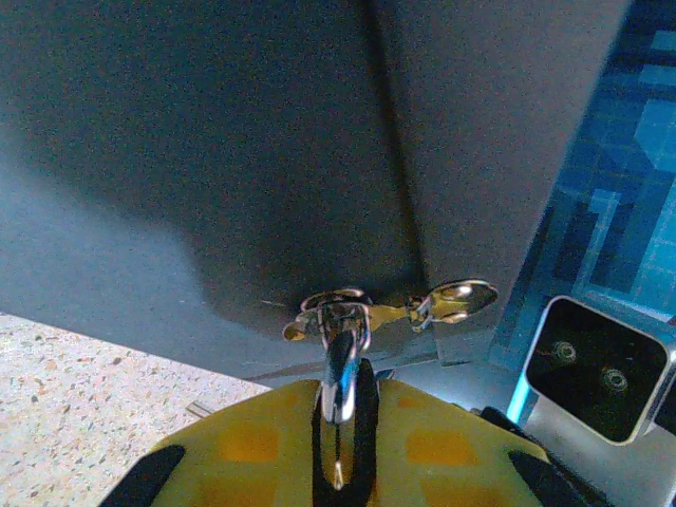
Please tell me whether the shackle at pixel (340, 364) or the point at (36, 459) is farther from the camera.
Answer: The point at (36, 459) is the farther one.
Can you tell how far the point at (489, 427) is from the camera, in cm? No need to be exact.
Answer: Estimated at 7 cm.
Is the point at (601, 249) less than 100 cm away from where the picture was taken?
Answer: yes
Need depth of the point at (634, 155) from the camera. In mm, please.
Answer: Close to 573 mm.
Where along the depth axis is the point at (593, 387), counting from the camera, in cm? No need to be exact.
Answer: I'd estimate 15 cm.
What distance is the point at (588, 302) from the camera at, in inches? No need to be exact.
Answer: Close to 6 in.
